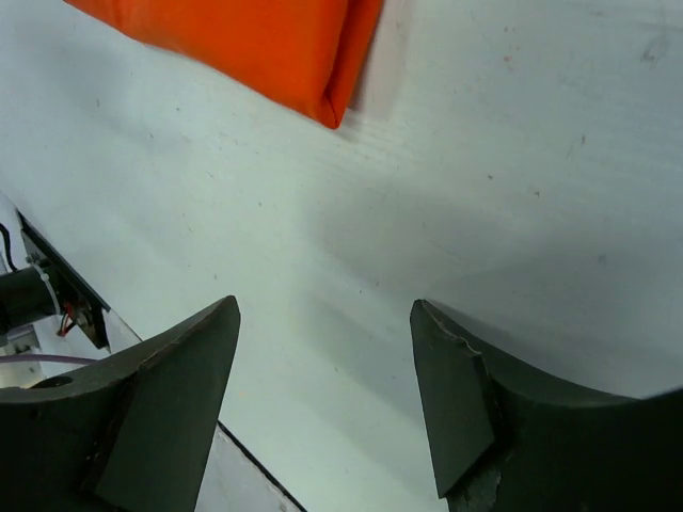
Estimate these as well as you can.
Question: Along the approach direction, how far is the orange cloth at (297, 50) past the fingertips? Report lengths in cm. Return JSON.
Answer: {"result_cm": 5.0}

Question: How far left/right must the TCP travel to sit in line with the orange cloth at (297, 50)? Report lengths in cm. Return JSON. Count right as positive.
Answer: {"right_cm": -0.8}

